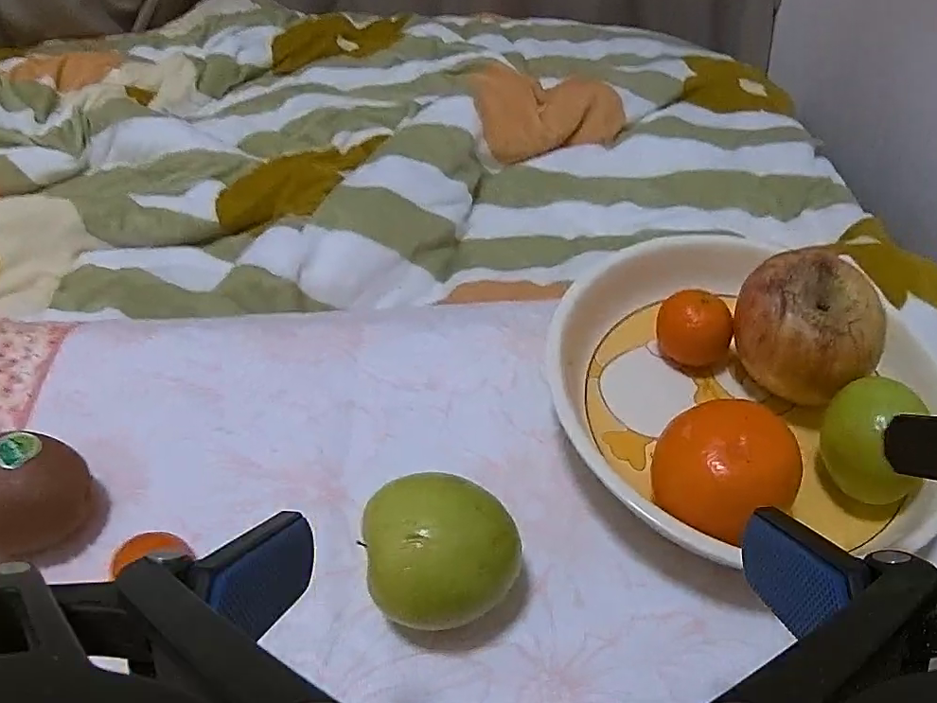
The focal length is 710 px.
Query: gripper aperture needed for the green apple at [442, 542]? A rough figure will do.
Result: 5 centimetres.
